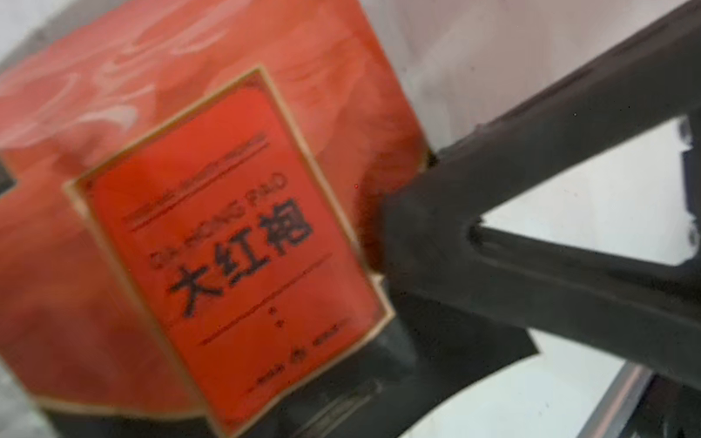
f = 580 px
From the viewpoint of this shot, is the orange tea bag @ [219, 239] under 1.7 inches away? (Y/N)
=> N.
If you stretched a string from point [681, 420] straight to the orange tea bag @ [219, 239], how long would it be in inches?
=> 8.0 inches.
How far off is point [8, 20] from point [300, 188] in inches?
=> 2.1 inches.
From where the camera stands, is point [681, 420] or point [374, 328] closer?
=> Point [374, 328].
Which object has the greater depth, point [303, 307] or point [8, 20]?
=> Point [303, 307].
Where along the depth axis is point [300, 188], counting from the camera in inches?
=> 4.1 inches.
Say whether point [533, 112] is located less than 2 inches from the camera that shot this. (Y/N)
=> N.
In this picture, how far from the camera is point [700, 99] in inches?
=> 3.4 inches.
